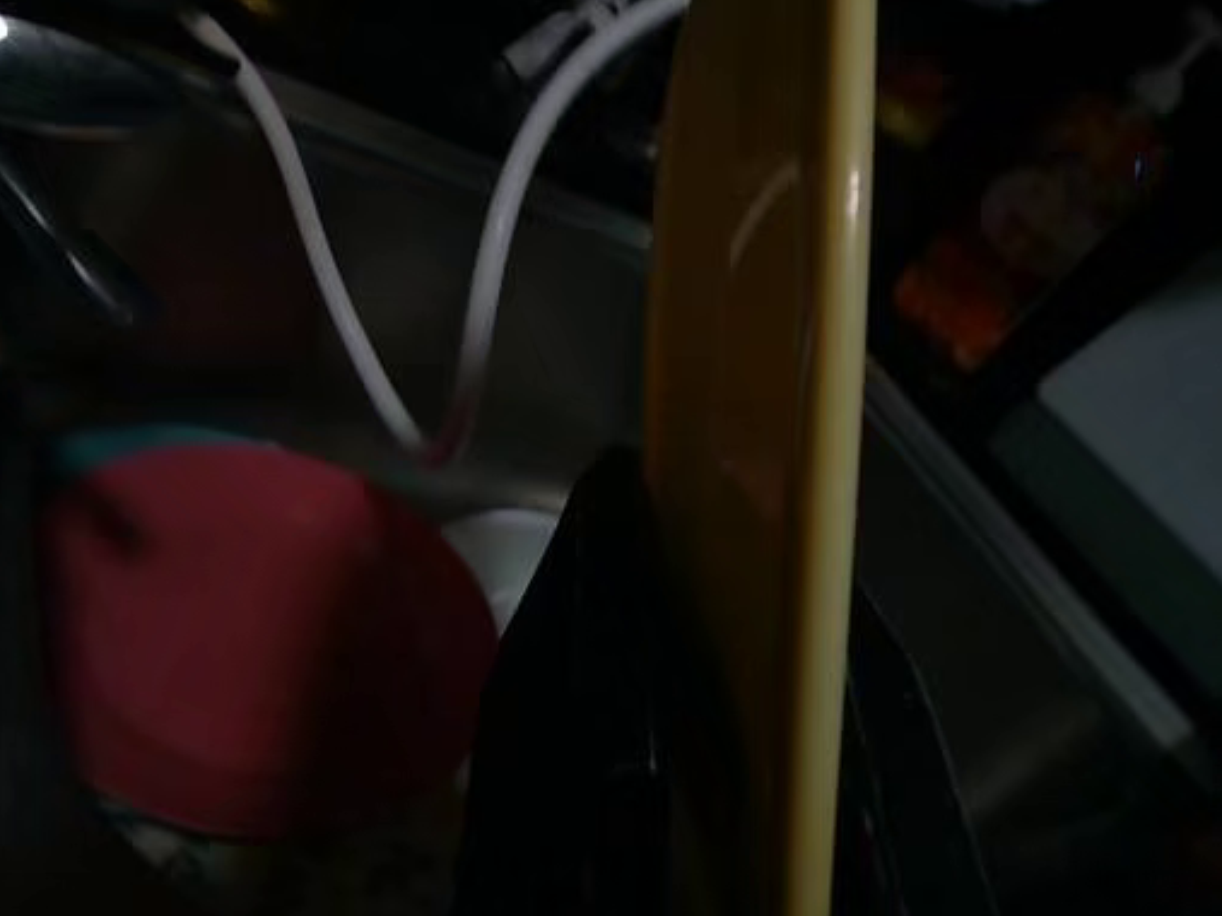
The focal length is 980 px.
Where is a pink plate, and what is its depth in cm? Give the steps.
Pixel: (259, 632)
Endpoints: (51, 663), (487, 609)
Size in pixels = sqrt((487 - 51)^2 + (663 - 609)^2) = 439 px
Real size ≈ 19.1 cm
Depth = focal length * real size / size in pixels = 980 * 19.1 / 439 = 42.6 cm
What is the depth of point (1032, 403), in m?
0.79
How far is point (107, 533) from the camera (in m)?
0.42
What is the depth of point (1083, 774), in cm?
49.5
